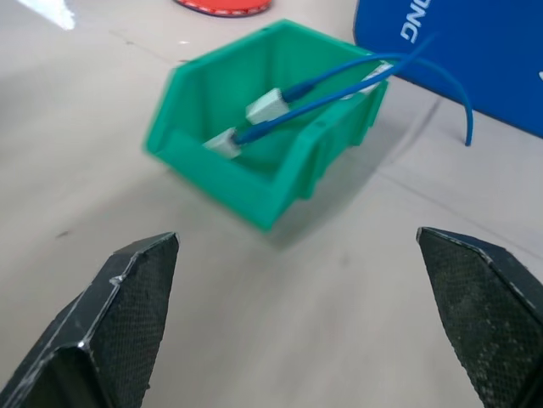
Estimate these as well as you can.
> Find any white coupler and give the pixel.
<269, 105>
